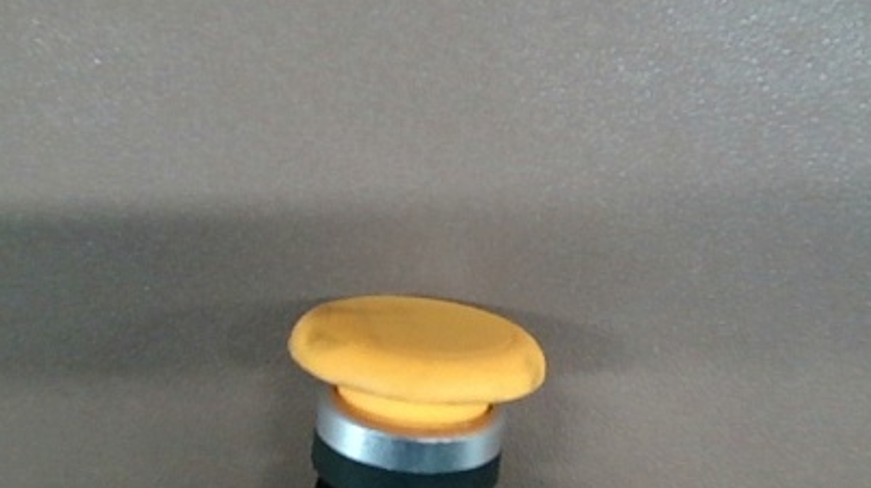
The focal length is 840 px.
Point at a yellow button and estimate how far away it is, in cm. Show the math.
Pixel: (424, 363)
Opposite edges: (299, 364), (543, 364)
Apparent span = 543 - 299 = 244 px
Real span ≈ 3.6 cm
Depth = focal length × real span / apparent span = 840 × 3.6 / 244 = 12.4 cm
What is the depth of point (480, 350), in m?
0.123
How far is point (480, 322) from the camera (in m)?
0.133
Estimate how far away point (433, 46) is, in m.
0.144
